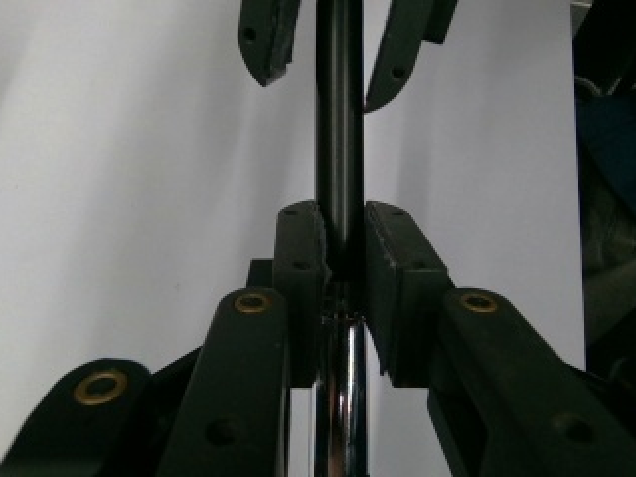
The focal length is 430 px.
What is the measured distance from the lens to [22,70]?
19.3cm

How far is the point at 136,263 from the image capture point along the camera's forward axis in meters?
0.168

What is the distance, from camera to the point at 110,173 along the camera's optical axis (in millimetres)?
180

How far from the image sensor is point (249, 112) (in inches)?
7.58

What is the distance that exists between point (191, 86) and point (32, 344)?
125mm

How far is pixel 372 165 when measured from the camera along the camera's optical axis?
18.8 centimetres

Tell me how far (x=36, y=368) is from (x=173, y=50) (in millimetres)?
148

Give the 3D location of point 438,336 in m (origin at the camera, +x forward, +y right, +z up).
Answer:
(0.077, 0.021, -0.018)

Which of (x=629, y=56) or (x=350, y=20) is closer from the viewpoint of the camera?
(x=350, y=20)

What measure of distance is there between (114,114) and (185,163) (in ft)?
0.136

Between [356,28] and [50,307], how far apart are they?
5.78 inches

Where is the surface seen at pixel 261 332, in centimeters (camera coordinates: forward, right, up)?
(6.5, -0.9, -1.4)

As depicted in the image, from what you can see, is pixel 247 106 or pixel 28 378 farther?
pixel 247 106

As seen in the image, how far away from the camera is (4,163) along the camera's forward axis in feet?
0.584

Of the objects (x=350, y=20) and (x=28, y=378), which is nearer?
(x=350, y=20)

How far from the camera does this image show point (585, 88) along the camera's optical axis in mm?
283

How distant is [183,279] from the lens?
0.167 m

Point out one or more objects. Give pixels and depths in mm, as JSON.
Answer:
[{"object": "black-handled brush", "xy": [340, 128], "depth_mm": 93}]
